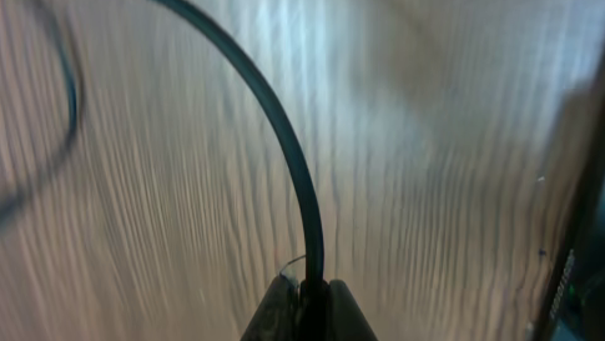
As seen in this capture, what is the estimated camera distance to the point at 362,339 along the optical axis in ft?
0.218

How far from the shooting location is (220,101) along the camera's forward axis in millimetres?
236

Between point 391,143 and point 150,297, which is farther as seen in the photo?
point 150,297

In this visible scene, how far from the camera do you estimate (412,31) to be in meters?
0.199

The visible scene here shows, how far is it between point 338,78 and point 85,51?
0.150 meters

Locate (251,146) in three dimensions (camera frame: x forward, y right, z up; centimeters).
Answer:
(24.4, -3.0, 1.4)

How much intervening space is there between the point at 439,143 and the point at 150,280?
0.741 feet

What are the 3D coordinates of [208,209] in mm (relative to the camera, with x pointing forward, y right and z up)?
(268, -60, -25)

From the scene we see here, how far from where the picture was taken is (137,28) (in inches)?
8.93

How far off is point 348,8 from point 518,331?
231 millimetres

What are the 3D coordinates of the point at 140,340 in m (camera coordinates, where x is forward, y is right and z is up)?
(0.333, -0.128, -0.135)

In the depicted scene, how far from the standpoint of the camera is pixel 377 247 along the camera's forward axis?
0.256 m

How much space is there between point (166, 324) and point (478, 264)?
232 mm

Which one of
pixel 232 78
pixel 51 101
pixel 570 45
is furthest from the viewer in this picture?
pixel 51 101

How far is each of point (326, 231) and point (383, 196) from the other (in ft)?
0.145

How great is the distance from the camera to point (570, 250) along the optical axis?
0.715 ft

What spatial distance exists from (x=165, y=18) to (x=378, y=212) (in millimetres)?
165

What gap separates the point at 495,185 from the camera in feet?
0.735

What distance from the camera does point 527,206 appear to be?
0.226 meters

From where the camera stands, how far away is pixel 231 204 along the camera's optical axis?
26.3cm

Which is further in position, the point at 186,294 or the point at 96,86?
the point at 186,294

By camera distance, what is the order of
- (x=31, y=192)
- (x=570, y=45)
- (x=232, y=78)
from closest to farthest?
1. (x=570, y=45)
2. (x=232, y=78)
3. (x=31, y=192)

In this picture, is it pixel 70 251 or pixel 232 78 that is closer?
pixel 232 78
